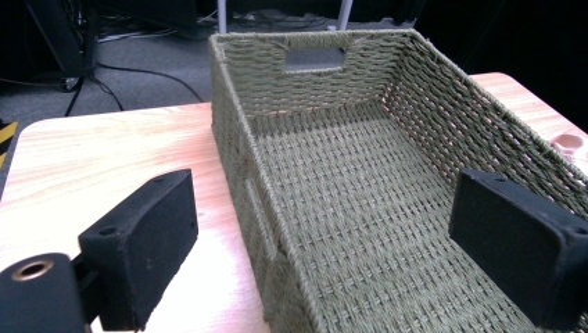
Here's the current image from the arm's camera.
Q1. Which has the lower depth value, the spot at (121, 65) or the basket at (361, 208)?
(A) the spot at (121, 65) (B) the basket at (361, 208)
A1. (B)

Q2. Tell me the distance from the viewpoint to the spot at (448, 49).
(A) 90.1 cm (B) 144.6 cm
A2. (B)

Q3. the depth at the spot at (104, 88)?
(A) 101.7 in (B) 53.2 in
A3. (B)

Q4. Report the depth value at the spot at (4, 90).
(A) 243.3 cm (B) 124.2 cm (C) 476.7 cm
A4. (B)

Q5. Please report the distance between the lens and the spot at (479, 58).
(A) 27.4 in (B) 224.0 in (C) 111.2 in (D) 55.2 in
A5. (D)

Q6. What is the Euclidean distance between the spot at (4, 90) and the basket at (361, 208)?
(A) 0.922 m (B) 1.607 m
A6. (B)

